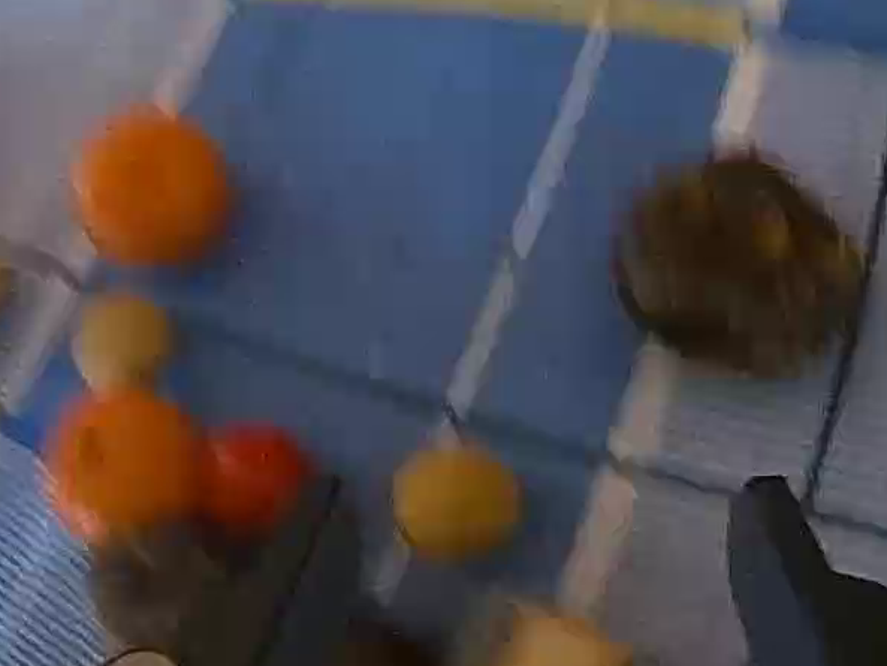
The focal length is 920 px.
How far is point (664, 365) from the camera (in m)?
0.19
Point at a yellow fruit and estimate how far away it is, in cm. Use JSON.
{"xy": [456, 499], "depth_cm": 16.6}
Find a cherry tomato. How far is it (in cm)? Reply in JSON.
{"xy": [258, 464], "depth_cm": 17.9}
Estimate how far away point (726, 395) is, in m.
0.18
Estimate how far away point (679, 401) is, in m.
0.18
